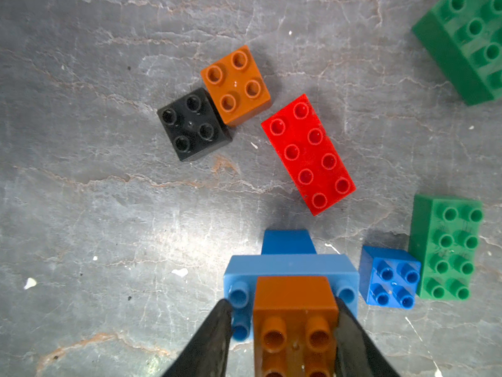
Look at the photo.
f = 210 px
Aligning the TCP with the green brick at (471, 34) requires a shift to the right.
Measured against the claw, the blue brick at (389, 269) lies right.
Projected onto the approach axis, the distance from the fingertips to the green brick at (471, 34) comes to 3.0 in.
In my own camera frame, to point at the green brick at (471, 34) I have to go up.
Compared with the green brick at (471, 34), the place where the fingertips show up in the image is lower.
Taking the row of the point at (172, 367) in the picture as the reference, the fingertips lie above it.
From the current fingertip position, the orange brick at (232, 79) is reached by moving 1.1 in left, 3.4 in up and 2.9 in forward.
